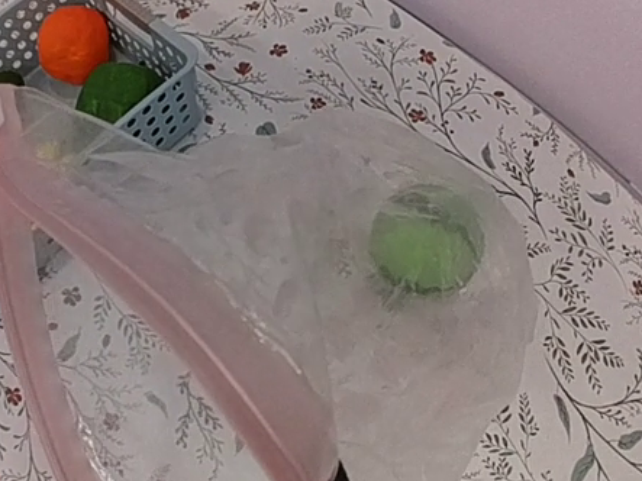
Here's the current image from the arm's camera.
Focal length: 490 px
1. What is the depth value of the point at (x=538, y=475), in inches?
Around 12.8 inches.
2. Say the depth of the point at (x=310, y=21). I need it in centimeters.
The point at (x=310, y=21) sits about 46.7 centimeters away.
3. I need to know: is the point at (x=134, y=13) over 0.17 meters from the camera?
yes
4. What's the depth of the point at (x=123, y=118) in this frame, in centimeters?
31.9 centimeters.
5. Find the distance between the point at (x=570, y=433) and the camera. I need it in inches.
Somewhere near 13.3 inches.
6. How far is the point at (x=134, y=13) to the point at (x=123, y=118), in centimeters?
About 10.8 centimeters apart.
